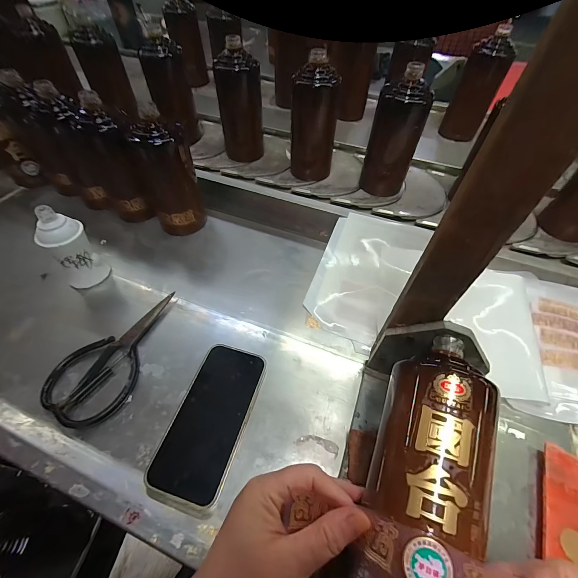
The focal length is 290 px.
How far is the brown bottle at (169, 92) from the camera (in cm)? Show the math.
Edges: (155, 25), (189, 146)
Physical size parallel to the image plane ≈ 25.7 cm
Size in the image = √((189 - 155)² + (146 - 25)²) = 126 px
Distance from the camera = focal length × physical size / size in the image = 290 × 25.7 / 126 = 59.2 cm
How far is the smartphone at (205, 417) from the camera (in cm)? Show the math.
Edges: (235, 349), (175, 501)
Physical size parallel to the image plane ≈ 17.9 cm
Size in the image = √((235 - 175)² + (501 - 349)²) = 163 px
Distance from the camera = focal length × physical size / size in the image = 290 × 17.9 / 163 = 31.8 cm
